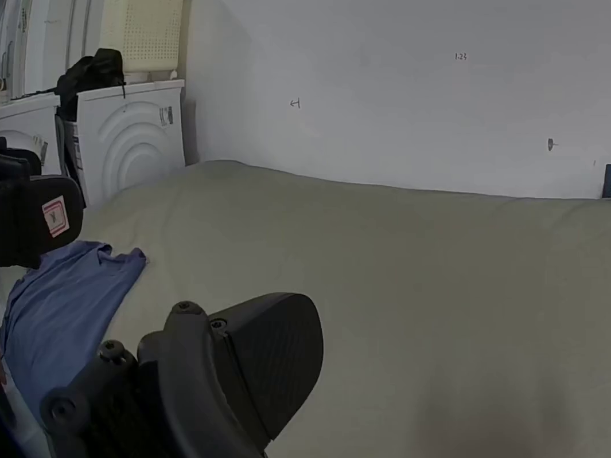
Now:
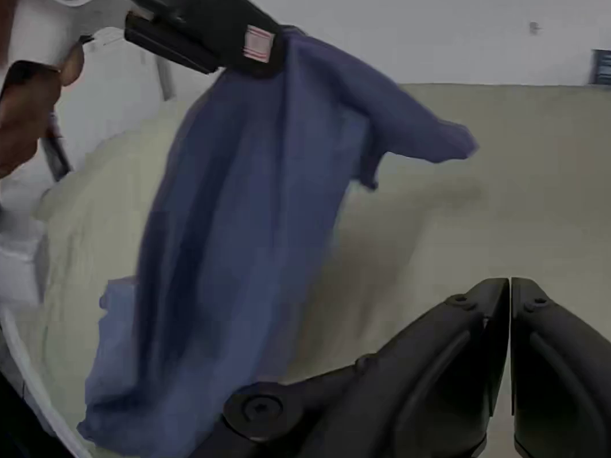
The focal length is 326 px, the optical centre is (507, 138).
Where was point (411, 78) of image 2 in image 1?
[427, 185]
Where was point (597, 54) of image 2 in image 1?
[609, 168]
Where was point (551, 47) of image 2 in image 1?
[566, 162]
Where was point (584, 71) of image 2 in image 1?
[598, 184]
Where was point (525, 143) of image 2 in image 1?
[545, 261]
